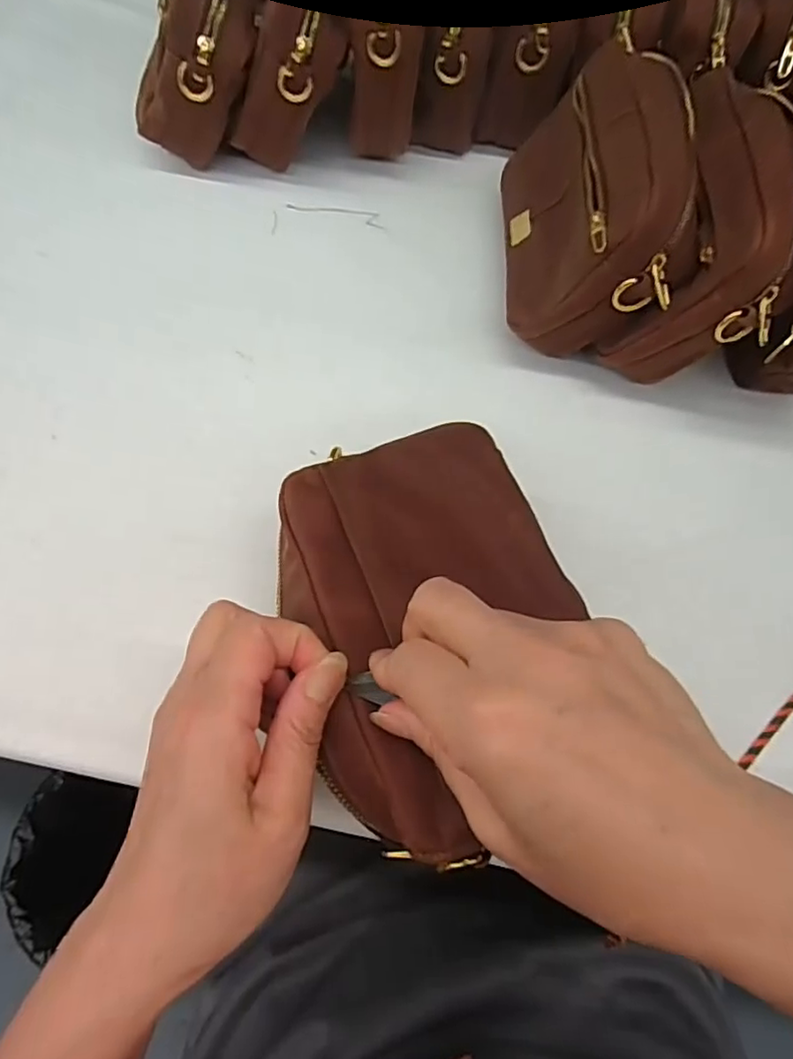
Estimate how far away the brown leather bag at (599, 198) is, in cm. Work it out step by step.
Endpoints: (595, 51), (607, 343)
Actual span ≈ 18.8 cm
Apparent span = sqrt((607 - 595)^2 + (343 - 51)^2) = 292 px
Focal length ≈ 600 px
Distance = focal length * actual span / apparent span = 600 * 18.8 / 292 = 38.6 cm
